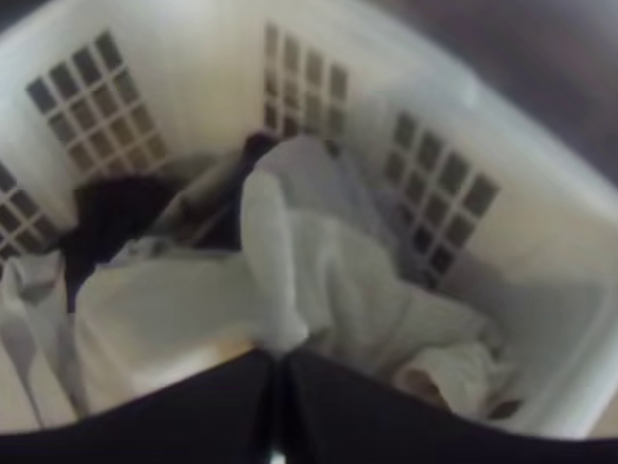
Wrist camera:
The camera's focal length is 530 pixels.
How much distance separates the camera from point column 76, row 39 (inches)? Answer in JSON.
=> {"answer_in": 13.7}
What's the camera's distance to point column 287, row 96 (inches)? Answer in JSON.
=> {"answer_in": 15.7}
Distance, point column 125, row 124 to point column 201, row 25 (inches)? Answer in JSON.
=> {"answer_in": 4.3}
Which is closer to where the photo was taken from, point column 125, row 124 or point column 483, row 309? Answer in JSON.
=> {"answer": "point column 483, row 309"}
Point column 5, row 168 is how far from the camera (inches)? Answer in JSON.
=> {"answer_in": 14.6}
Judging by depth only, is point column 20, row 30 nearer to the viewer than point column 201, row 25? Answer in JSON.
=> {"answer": true}
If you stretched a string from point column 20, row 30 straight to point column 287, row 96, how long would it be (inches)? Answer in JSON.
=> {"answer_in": 8.1}
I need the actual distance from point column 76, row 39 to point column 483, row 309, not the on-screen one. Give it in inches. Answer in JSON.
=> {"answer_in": 14.0}
